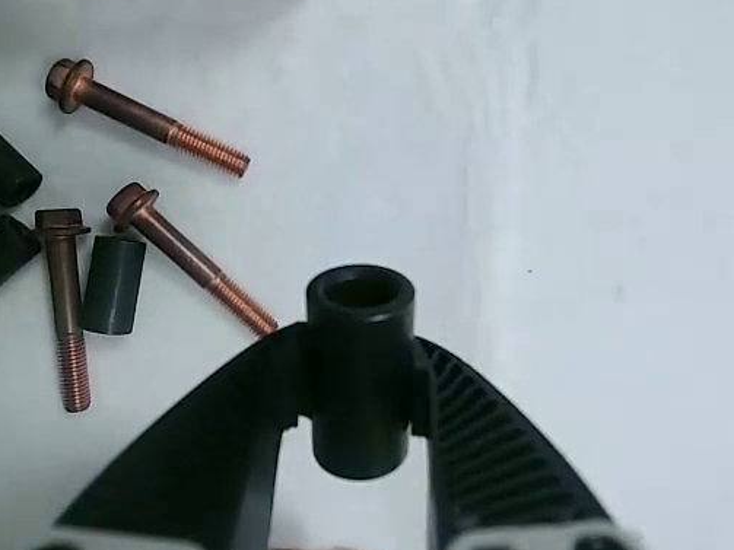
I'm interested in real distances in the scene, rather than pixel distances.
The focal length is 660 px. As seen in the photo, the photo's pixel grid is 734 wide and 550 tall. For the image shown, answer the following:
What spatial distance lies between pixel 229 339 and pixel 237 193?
5.5 centimetres

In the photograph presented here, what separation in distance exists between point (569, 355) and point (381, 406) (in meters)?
0.15

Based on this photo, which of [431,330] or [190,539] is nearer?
[190,539]

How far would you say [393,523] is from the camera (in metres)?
0.25

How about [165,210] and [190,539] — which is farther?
[165,210]

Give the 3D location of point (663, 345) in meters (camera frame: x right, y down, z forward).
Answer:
(0.115, 0.027, 0.254)

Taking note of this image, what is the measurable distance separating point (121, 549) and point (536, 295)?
7.83 inches

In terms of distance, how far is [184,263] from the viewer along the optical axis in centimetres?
23.8

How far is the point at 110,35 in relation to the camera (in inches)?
9.57

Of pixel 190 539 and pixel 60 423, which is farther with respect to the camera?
pixel 60 423

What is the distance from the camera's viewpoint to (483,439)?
10.3 cm

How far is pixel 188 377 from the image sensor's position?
249 millimetres

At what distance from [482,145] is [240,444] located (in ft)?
0.58

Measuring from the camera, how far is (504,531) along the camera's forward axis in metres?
0.08

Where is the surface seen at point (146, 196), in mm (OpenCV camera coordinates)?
(-77, -28, 232)

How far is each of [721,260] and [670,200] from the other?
31 mm

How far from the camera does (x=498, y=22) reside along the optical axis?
0.25m

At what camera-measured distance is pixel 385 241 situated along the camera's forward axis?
0.818ft

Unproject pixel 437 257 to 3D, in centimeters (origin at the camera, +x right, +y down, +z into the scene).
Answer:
(2.7, -0.7, 25.0)

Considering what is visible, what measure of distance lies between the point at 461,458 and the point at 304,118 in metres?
0.18

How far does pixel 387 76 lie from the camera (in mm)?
247
